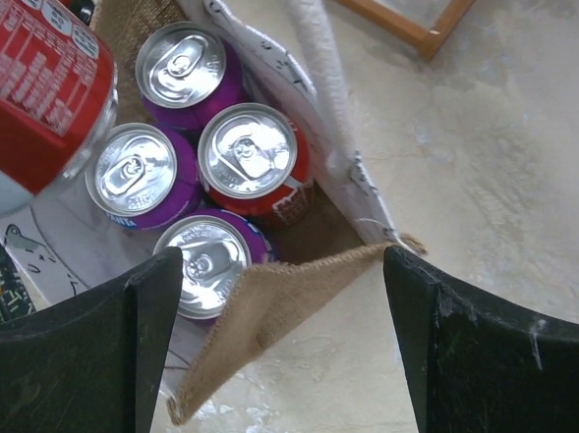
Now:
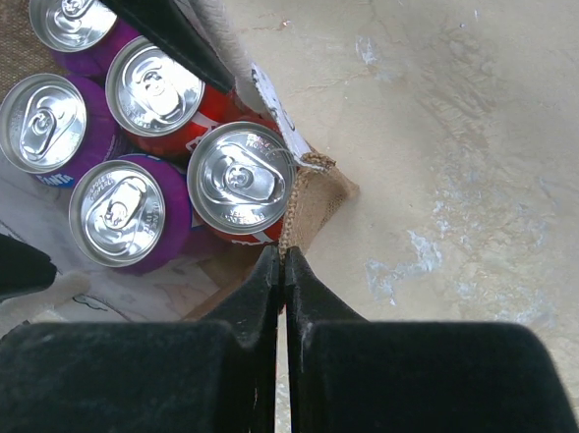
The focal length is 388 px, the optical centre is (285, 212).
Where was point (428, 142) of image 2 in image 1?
[468, 228]
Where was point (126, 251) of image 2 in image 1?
[197, 302]
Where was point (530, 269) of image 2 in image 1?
hidden
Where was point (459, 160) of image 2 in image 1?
[495, 249]
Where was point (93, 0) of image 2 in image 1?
[198, 63]
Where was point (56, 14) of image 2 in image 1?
[161, 72]
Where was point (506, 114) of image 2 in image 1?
[544, 213]
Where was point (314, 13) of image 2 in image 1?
[376, 90]
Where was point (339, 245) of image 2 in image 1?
[372, 312]
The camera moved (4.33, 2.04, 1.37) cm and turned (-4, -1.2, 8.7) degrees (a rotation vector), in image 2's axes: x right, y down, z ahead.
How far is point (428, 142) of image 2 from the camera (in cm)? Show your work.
Same point in image 1: (468, 228)
Lens distortion: small
Without the rotation = (468, 228) rotated by (4, 1.2, -8.7) degrees = (477, 172)
Shift in x = 477 - 428 = 49 px
Pixels from centre = 477 - 285 = 192 px
Depth = (focal length * move right - pixels from centre * move ahead) / shift = (388 * 4.33 - 192 * 1.37) / 49 = (1680.04 - 263.04) / 49 = 1417 / 49 = 28.9 cm
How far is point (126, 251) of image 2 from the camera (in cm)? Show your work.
Same point in image 1: (197, 302)
Lens distortion: small
Without the rotation = (197, 302) rotated by (4, 1.2, -8.7) degrees = (219, 285)
Shift in x = 219 - 126 = 93 px
Pixels from centre = 219 - 285 = -66 px
Depth = (focal length * move right - pixels from centre * move ahead) / shift = (388 * 4.33 - (-66) * 1.37) / 93 = (1680.04 - (-90.42)) / 93 = 1770.46 / 93 = 19.0 cm
